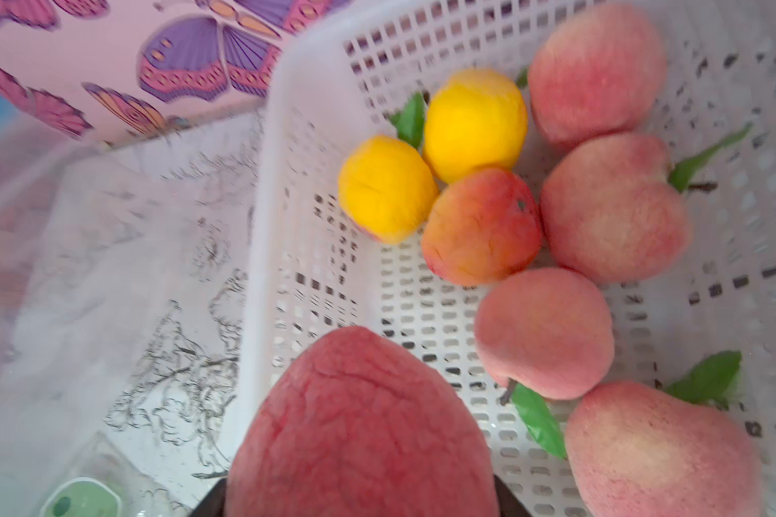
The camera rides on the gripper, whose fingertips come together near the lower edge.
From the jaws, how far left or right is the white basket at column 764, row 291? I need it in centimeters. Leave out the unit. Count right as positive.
+18.8
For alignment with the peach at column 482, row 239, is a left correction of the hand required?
no
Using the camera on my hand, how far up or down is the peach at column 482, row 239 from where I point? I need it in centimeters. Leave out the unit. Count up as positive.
+2.6
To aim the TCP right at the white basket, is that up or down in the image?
up
